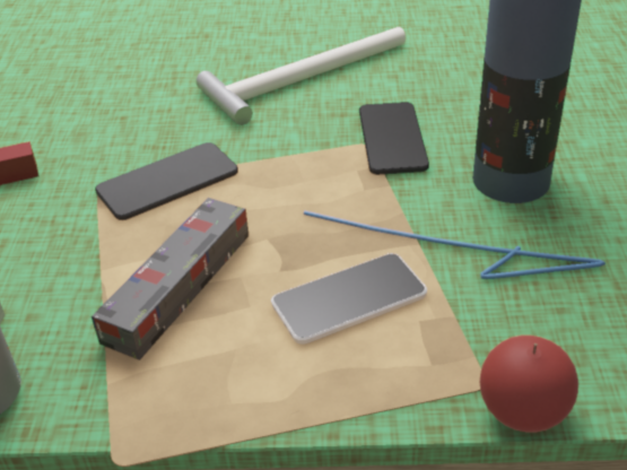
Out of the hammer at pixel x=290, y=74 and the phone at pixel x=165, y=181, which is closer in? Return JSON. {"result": "phone"}
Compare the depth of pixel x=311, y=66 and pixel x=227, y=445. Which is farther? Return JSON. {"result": "pixel x=311, y=66"}
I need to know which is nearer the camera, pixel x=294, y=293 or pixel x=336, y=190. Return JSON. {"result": "pixel x=294, y=293"}
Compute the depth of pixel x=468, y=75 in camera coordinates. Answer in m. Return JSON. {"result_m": 1.164}
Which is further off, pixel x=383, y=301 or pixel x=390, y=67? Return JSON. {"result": "pixel x=390, y=67"}
